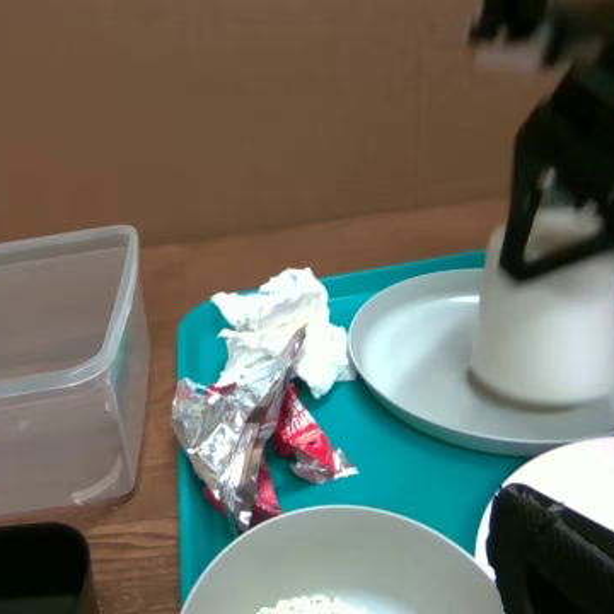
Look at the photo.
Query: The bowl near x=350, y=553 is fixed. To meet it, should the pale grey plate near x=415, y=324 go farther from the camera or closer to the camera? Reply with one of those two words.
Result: Closer.
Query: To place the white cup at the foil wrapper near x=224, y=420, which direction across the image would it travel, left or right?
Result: Left.
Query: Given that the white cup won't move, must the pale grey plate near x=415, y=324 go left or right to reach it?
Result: Right.
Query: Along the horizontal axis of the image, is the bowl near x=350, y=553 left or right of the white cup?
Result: Left.
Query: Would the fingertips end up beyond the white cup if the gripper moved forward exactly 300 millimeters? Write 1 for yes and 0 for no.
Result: 1
